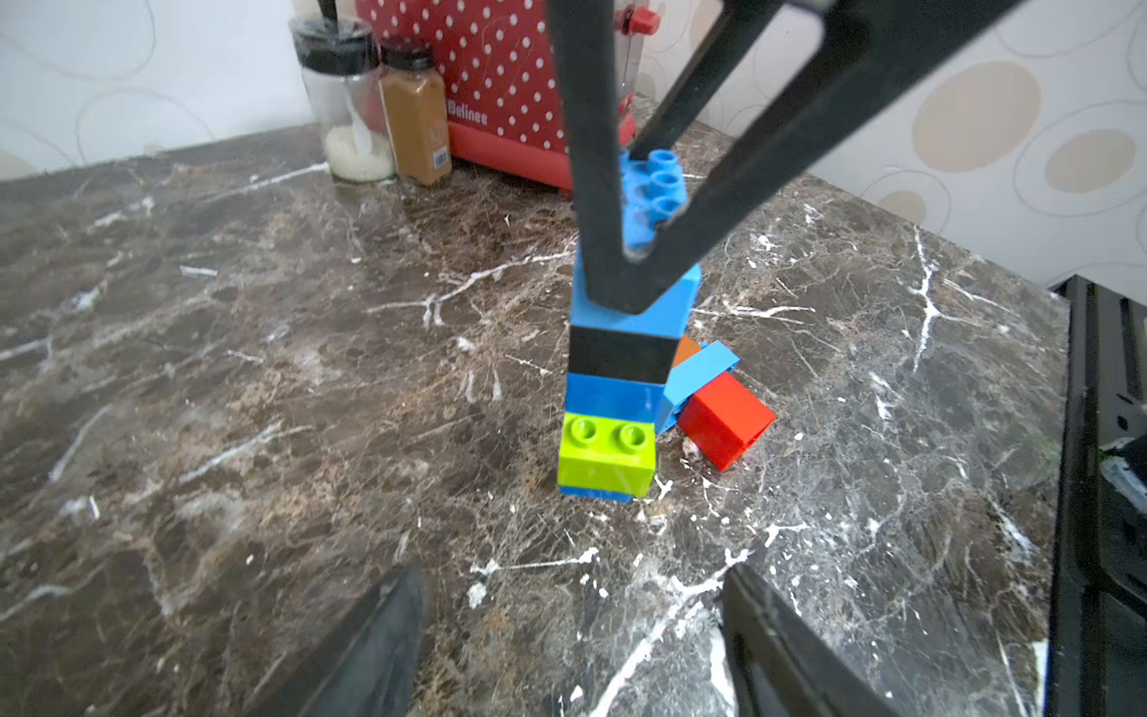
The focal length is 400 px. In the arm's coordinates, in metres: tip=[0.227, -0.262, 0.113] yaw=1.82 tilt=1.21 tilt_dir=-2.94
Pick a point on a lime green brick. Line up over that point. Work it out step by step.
Lime green brick: pixel (607, 456)
Where the gripper would land: (536, 660)
Offset right in the picture ≈ 0.014 m
Offset up in the picture ≈ 0.039 m
Picture right, in the arm's axes = (cos(yaw), sin(yaw)) = (cos(1.82), sin(1.82)) = (-0.247, 0.969)
Picture up, in the arm's axes = (-sin(yaw), cos(yaw)) = (-0.969, -0.247)
Move = offset right · picture right + offset up · picture up = 0.014 · (-0.247, 0.969) + 0.039 · (-0.969, -0.247) = (-0.041, 0.004) m
Target = tip + move = (0.227, -0.262) + (-0.041, 0.004) = (0.186, -0.258) m
Length of the move = √((-0.041)² + 0.004²) = 0.041 m
Lined up before the move (within 0.02 m)? 0.041 ≥ 0.02, so no
